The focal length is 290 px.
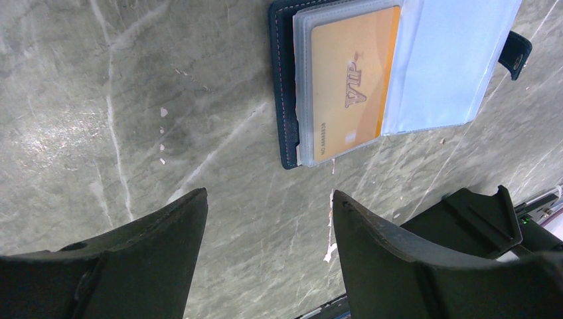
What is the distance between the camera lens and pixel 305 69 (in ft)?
0.475

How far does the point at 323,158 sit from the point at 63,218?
0.508 feet

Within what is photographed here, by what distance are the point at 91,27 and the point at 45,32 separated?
0.015 metres

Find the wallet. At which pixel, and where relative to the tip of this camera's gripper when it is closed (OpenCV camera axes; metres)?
(281,100), offset (0.007, -0.052, 0.012)

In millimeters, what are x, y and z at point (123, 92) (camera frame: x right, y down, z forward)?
(-71, -31, 130)

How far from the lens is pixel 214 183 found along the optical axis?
0.182 metres

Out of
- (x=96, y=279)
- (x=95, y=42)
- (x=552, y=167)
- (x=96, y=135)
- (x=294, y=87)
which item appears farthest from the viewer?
(x=552, y=167)

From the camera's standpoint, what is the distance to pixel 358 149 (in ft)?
0.722

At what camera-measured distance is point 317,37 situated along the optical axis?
0.450 ft

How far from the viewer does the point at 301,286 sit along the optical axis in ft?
1.044

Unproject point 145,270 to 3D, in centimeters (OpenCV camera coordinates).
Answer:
(-3.9, 3.1, 8.2)

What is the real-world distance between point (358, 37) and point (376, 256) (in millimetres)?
113

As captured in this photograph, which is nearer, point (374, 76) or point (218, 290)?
point (374, 76)

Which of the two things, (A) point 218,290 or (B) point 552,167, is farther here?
(B) point 552,167

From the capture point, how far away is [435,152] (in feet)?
0.878

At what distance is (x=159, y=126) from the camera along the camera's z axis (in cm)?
14.6

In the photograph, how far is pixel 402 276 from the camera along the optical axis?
65 mm

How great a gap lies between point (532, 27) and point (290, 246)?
0.861 ft
